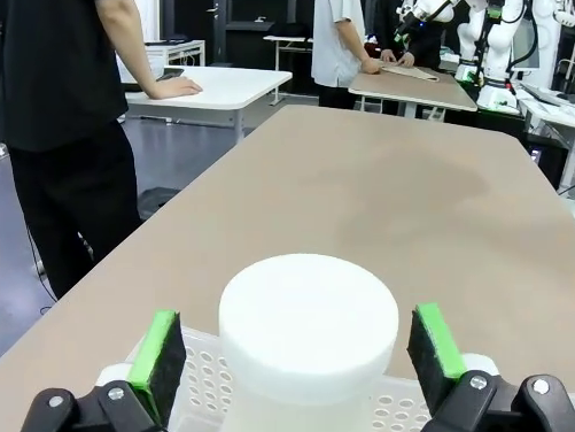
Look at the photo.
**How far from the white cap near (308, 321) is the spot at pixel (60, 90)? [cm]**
My estimate is 93.3 cm.

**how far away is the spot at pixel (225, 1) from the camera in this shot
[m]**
Around 4.935 m.

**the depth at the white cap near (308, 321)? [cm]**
It's 12.1 cm away.

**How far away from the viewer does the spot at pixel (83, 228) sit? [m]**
Approximately 1.032 m.

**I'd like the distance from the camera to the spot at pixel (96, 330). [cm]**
That's 32.8 cm.

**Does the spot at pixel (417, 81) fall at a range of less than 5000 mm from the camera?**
Yes

